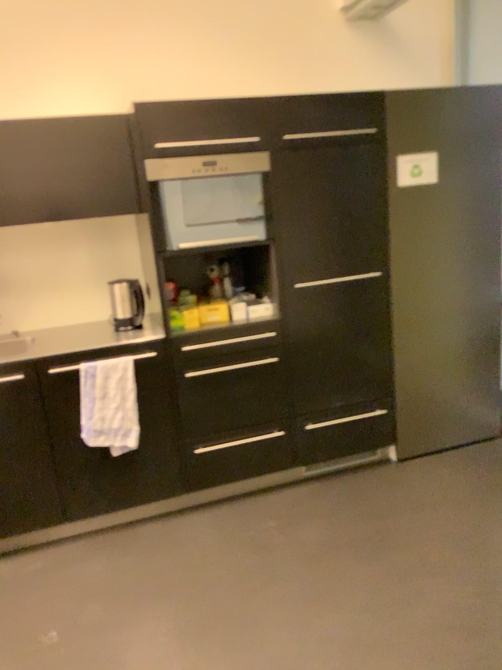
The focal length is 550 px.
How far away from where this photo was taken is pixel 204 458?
8.62 feet

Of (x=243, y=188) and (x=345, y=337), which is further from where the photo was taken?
(x=345, y=337)

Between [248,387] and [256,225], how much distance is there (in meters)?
0.76

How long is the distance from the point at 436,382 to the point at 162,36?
7.40ft

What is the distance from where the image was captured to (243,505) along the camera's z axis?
2.67 metres

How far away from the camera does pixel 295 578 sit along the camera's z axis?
2137 millimetres

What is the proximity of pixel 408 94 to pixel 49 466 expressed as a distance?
7.66ft

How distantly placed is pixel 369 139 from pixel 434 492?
1.69 meters

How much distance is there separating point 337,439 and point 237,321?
821 mm

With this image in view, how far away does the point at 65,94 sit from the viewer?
2.70 m

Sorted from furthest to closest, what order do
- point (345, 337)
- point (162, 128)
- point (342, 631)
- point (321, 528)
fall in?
1. point (345, 337)
2. point (321, 528)
3. point (162, 128)
4. point (342, 631)

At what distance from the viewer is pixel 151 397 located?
8.17ft

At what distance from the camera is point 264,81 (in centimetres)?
294

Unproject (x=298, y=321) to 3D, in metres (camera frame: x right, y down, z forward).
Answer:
(0.23, -0.03, 2.62)

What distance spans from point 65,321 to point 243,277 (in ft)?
3.15

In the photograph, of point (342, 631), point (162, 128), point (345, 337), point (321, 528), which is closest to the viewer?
point (342, 631)

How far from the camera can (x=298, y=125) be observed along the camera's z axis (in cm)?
243

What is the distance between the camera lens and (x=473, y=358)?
2.95 metres

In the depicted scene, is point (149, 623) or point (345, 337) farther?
point (345, 337)

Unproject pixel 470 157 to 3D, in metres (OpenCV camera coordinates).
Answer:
(1.08, -0.84, 2.71)

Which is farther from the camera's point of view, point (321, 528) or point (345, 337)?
point (345, 337)

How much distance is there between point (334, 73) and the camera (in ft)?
9.98

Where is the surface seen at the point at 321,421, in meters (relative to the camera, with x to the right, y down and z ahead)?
(0.36, 0.47, 2.77)
